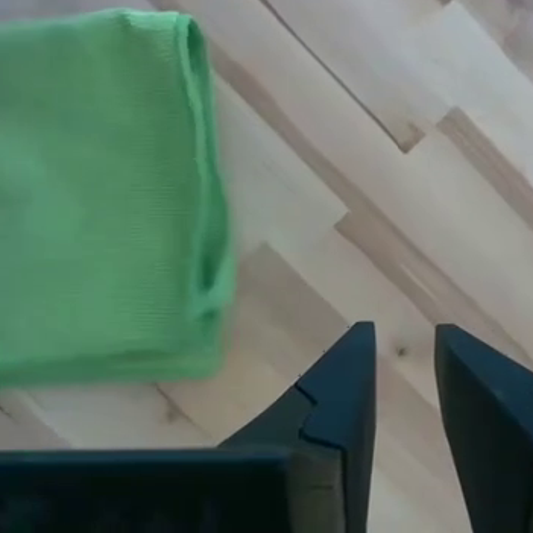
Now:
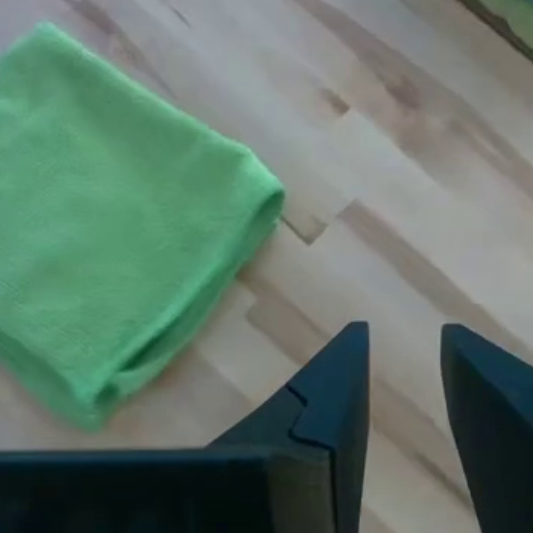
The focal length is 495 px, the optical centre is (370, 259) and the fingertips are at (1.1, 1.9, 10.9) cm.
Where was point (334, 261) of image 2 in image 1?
[429, 174]
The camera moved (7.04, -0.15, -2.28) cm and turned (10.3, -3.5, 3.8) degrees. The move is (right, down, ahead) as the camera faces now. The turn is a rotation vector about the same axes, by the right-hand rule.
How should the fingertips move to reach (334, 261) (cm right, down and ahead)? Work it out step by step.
In image 1: (429, 174)
Lens distortion: small
With the camera's turn undone = (429, 174) rotated by (-10.3, 3.5, -3.8) degrees = (456, 259)
Disparity in x = 456 − 334 = 122 px
Pixels from centre = 456 − 370 = 86 px
Depth = (focal length × move right − pixels from centre × move ahead) / disparity = (495 × 7.04 − 86 × (-2.28)) / 122 = (3484.8 − (-196.08)) / 122 = 3680.88 / 122 = 30.2 cm
Right of the camera = (x − centre x) × depth / focal length = (334 − 370) × 30.2 / 495 = -2.2 cm
Down from the camera = (y − centre y) × depth / focal length = (261 − 259) × 30.2 / 495 = 0.1 cm
Offset = (right, down, depth) − fingertips = (-2.2, 0.1, 30.2) − (1.1, 1.9, 10.9) = (-3.3, -1.8, 19.3) cm
If I closed now, would that point be between the fingertips? no
